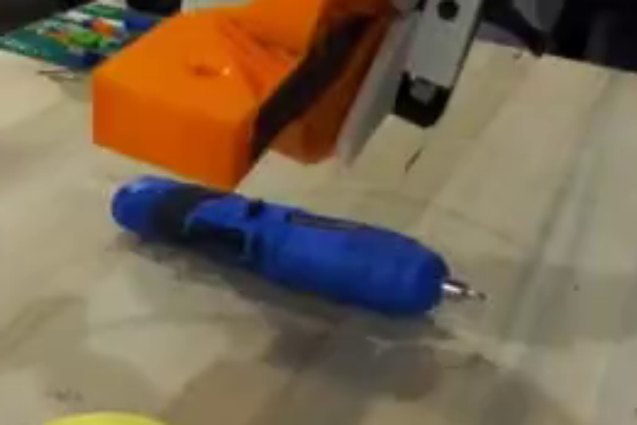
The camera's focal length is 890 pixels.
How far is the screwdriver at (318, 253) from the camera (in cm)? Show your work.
Real span ≈ 22.9 cm
Edges: (112, 200), (483, 297)
Apparent span = √((483 − 112)² + (297 − 200)²) = 383 px
Distance from the camera = focal length × real span ÷ apparent span = 890 × 22.9 ÷ 383 = 53.2 cm
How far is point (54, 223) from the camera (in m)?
0.557
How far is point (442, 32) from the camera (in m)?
0.317
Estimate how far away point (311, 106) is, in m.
0.255
